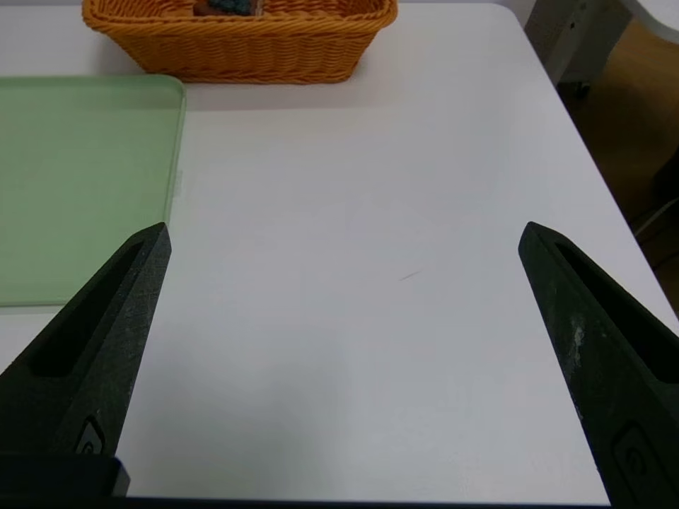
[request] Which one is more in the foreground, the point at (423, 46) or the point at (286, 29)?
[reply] the point at (286, 29)
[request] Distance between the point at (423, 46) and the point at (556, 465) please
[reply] ~17.7 inches
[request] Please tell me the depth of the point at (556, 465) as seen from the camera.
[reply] ~11.8 inches
